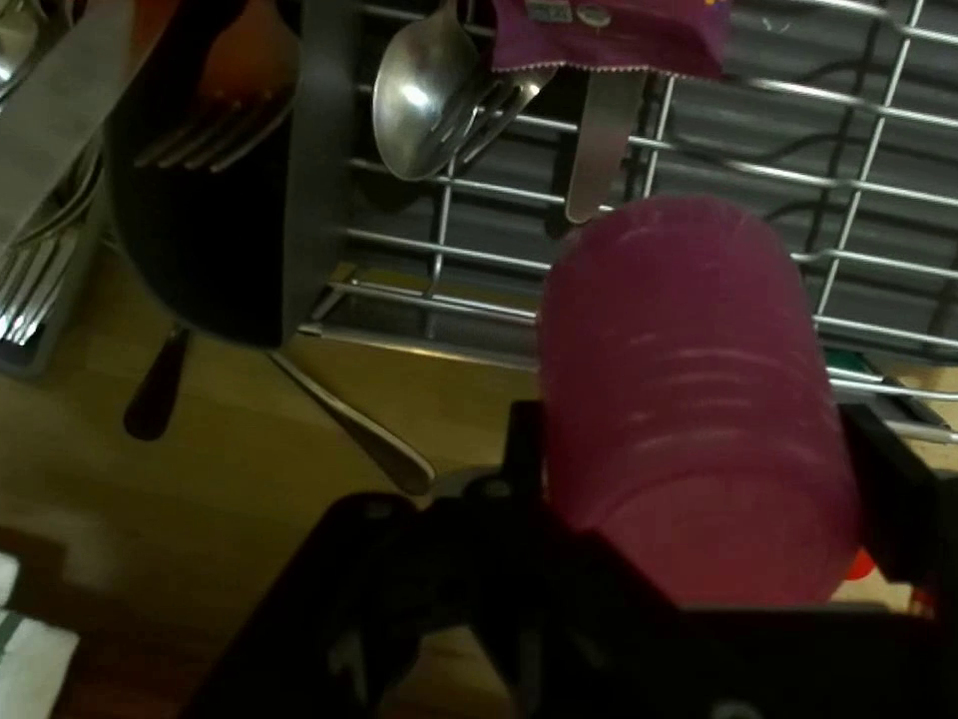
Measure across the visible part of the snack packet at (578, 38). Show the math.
Actual span ≈ 8.0 cm
Opposite edges: (496, 38), (725, 38)
Span in the image = 725 − 496 = 229 px
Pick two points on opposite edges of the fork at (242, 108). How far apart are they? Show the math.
Actual span ≈ 2.5 cm
Opposite edges: (199, 79), (275, 130)
Span in the image = √((275 − 199)² + (130 − 79)²) = 92 px
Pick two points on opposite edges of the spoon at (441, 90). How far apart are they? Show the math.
Actual span ≈ 4.2 cm
Opposite edges: (373, 90), (480, 90)
Span in the image = 480 − 373 = 107 px
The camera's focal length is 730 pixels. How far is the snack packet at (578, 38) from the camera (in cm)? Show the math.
Distance = focal length × actual span / span in the image = 730 × 8.0 / 229 = 25.5 cm
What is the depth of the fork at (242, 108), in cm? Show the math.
Distance = focal length × actual span / span in the image = 730 × 2.5 / 92 = 19.8 cm
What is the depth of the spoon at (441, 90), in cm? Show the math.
Distance = focal length × actual span / span in the image = 730 × 4.2 / 107 = 28.7 cm
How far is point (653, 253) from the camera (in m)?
0.165
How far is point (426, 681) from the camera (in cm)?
47.5
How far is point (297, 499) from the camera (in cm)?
43.0
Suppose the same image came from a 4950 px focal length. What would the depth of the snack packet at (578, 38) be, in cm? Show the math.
Distance = focal length × actual span / span in the image = 4950 × 8.0 / 229 = 172.9 cm
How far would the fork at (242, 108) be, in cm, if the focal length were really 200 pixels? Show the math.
Distance = focal length × actual span / span in the image = 200 × 2.5 / 92 = 5.4 cm
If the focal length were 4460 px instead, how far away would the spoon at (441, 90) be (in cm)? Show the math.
Distance = focal length × actual span / span in the image = 4460 × 4.2 / 107 = 175.1 cm
